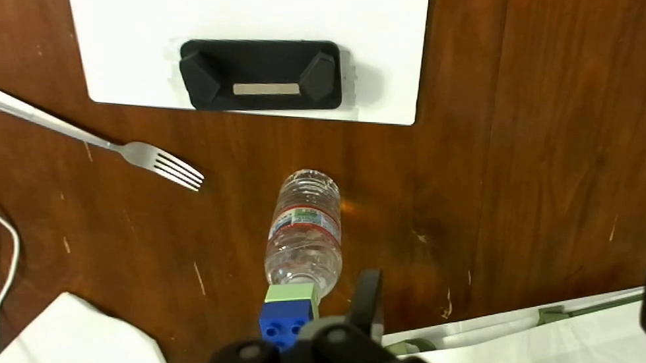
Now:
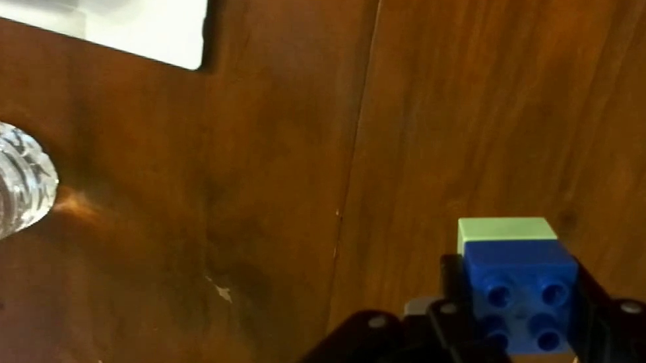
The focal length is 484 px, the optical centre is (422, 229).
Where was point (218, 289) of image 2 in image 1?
[419, 237]
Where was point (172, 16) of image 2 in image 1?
[400, 101]
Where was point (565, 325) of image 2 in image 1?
on the gripper
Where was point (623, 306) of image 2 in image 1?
on the gripper
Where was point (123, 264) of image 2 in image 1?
[368, 233]
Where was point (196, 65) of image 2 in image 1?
[412, 122]
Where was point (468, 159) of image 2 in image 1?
[546, 140]
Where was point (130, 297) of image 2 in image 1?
[371, 251]
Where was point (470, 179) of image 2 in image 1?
[548, 150]
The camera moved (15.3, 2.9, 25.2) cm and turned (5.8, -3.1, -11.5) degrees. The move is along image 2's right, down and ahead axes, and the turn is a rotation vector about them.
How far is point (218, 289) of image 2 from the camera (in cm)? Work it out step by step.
Match in image 1: (419, 237)
Lens distortion: small
Without the rotation = (419, 237) rotated by (-5.8, 3.1, 11.5) degrees = (439, 288)
Parallax in x = 439 - 218 = 221 px
Pixels from centre = 439 - 422 = 17 px
Depth = (focal length * move right - pixels from centre * move ahead) / parallax = (484 * 15.3 - 17 * 25.2) / 221 = (7405.2 - 428.4) / 221 = 6976.8 / 221 = 31.6 cm
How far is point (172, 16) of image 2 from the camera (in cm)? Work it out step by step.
Match in image 1: (400, 101)
Lens distortion: small
Without the rotation = (400, 101) rotated by (-5.8, 3.1, 11.5) degrees = (447, 153)
Parallax in x = 447 - 172 = 275 px
Pixels from centre = 447 - 422 = 25 px
Depth = (focal length * move right - pixels from centre * move ahead) / parallax = (484 * 15.3 - 25 * 25.2) / 275 = (7405.2 - 630) / 275 = 6775.2 / 275 = 24.6 cm
